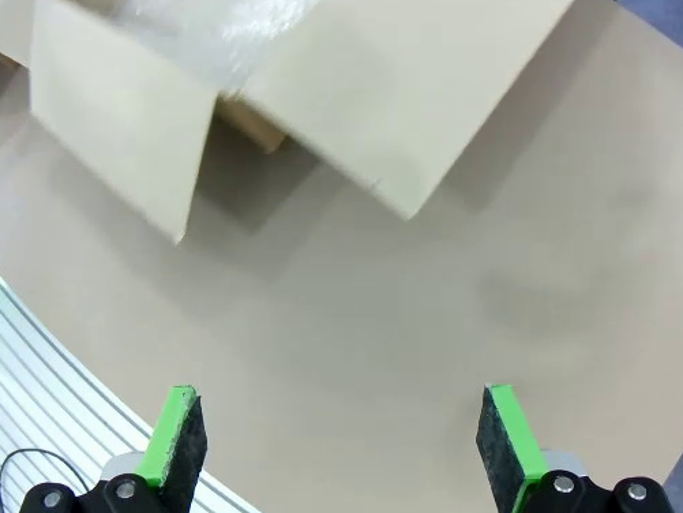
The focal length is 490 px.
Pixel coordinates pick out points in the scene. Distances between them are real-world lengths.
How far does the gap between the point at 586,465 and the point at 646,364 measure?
0.337 feet

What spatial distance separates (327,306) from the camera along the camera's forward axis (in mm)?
407

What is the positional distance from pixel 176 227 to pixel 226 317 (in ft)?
0.371

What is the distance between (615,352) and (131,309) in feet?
1.429

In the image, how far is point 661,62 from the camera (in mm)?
391

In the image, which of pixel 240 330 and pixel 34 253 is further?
pixel 34 253

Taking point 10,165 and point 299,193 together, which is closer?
point 299,193

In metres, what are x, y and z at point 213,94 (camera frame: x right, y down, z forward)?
(-0.076, -0.095, 0.274)

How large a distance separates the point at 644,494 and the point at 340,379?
1.080 ft

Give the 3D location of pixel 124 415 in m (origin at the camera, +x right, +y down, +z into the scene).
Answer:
(-0.280, 0.199, 0.568)

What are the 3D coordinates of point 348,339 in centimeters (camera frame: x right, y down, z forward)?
(0.5, 6.8, 40.2)

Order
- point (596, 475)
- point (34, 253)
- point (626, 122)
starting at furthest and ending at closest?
point (34, 253), point (626, 122), point (596, 475)

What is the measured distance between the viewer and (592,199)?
0.386m

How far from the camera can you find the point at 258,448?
1.321 ft

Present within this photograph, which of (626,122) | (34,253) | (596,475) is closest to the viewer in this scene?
(596,475)

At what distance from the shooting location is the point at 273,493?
39.7cm

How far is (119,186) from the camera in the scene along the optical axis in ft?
1.148

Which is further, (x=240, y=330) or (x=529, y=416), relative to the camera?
(x=240, y=330)

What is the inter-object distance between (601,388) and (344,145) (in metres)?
0.292

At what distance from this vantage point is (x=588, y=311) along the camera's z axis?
0.377 metres

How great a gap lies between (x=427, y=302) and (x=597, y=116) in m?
0.231

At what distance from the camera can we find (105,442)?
1.867ft

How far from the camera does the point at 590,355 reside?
37.2cm
